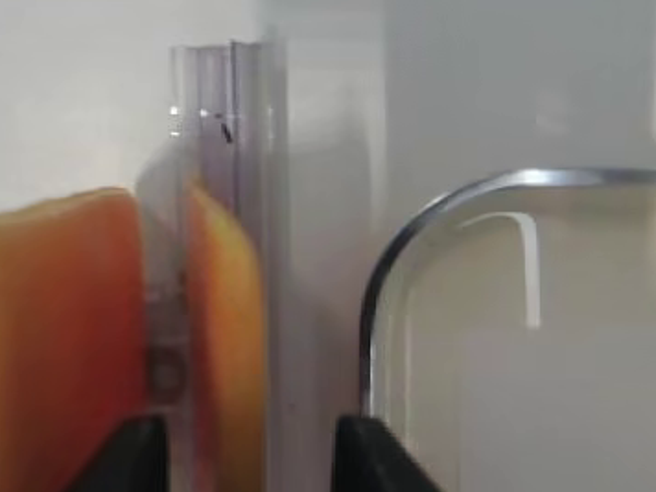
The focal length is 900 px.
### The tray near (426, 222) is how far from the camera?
Looks like 18.2 cm.

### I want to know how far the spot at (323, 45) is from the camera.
Roughly 17.4 cm from the viewpoint.

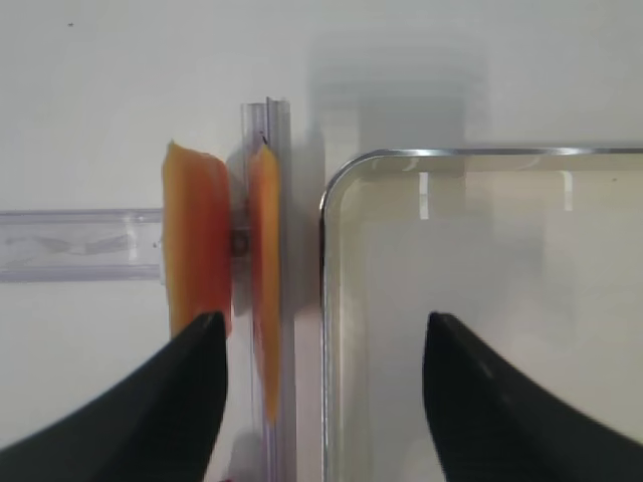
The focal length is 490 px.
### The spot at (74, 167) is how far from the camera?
Looks like 23.4 cm.

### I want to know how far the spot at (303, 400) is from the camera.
Roughly 25.5 cm from the viewpoint.

